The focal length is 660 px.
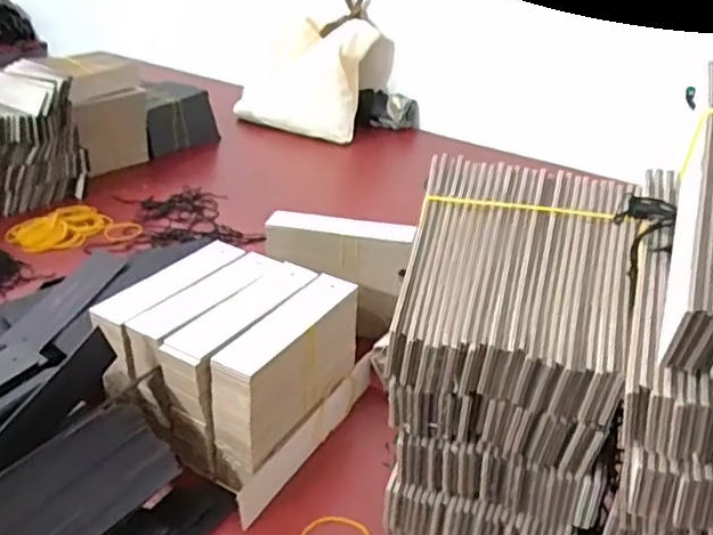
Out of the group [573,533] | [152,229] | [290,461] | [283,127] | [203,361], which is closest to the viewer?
[573,533]

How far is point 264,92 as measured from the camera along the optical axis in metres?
1.10

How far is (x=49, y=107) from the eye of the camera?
783 mm

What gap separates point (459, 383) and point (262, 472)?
198 mm

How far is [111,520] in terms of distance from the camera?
36.5 centimetres

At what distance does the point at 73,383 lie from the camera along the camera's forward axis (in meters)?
0.39

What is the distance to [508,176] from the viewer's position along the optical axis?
338 millimetres

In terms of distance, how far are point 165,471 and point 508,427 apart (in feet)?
0.71

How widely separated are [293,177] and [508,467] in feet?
2.37

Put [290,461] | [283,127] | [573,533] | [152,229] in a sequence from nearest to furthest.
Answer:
[573,533] < [290,461] < [152,229] < [283,127]

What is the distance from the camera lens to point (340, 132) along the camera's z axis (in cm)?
104.4

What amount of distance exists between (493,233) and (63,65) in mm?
752

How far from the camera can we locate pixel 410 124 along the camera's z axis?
1.14 m

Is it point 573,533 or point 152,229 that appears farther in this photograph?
point 152,229

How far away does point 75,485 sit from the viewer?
1.174 ft

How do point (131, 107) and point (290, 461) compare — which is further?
point (131, 107)

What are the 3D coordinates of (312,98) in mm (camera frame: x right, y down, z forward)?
(-71, -269, 1059)

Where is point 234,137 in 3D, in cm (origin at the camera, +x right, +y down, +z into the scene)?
(-20.1, -21.3, 108.5)

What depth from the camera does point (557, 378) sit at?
0.26 meters

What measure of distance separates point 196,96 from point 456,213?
797 millimetres

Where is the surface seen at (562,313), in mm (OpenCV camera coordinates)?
(84, 19, 269)

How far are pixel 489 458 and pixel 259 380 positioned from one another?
0.16m

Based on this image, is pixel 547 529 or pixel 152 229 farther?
pixel 152 229
